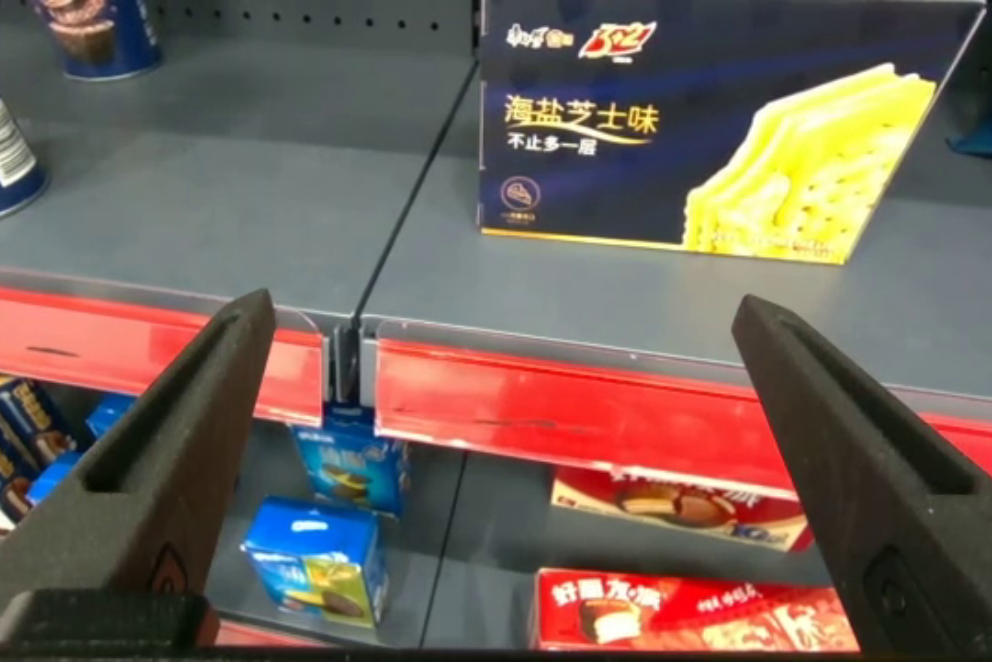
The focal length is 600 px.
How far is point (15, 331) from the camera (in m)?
0.271
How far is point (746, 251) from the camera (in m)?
0.268
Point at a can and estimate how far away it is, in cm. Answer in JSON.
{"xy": [103, 30], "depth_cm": 39.5}
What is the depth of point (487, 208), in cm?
27.5
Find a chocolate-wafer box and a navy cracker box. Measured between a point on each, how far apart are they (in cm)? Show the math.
Chocolate-wafer box: at (601, 609), depth ~ 46.9 cm
Navy cracker box: at (698, 125), depth ~ 23.3 cm
Difference across the image ~ 29.9 cm
Depth difference = 46.9 - 23.3 = 23.6 cm
Total distance = sqrt(difference across the image**2 + depth difference**2) = sqrt(29.9**2 + 23.6**2) = 38.1 cm
